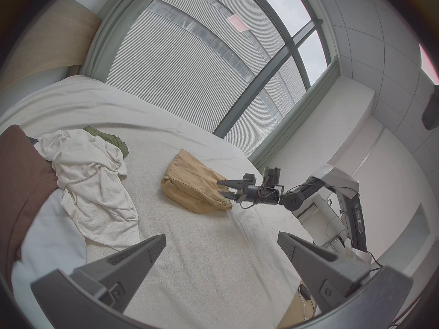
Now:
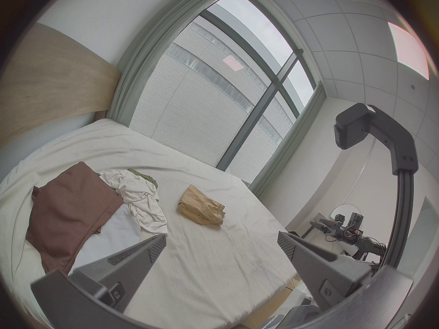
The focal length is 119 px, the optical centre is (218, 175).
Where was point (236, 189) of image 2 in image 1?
[238, 160]
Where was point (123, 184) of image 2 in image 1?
[59, 152]
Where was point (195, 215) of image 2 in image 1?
[190, 201]
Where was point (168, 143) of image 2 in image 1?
[155, 101]
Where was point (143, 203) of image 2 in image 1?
[90, 185]
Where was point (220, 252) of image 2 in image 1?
[231, 260]
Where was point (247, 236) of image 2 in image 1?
[259, 224]
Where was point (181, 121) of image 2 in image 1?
[173, 73]
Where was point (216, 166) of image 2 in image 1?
[213, 132]
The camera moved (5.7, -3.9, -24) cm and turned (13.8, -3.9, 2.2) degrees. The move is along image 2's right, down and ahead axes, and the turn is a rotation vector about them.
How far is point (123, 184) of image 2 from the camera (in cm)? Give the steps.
In image 1: (59, 152)
Lens distortion: too large to triangulate
Depth ≈ 38.6 cm
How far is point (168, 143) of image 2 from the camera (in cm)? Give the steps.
In image 1: (155, 101)
Lens distortion: too large to triangulate
Depth ≈ 135.0 cm
